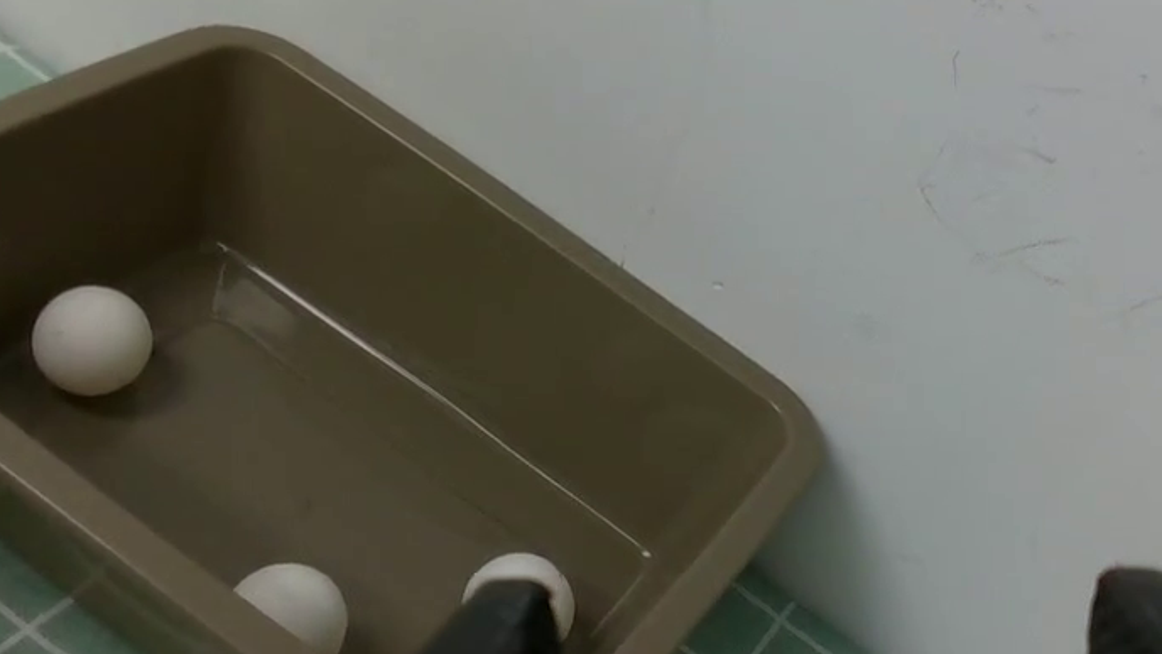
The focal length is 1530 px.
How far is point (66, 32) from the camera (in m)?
0.70
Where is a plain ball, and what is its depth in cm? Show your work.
Location: (95, 327)
Endpoints: (91, 286), (91, 396)
Size in the image = 396 - 286 = 110 px
Real size ≈ 4.2 cm
Depth = focal length * real size / size in the image = 1530 * 4.2 / 110 = 58.4 cm
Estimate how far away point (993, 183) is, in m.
0.53
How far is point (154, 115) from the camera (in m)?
0.62
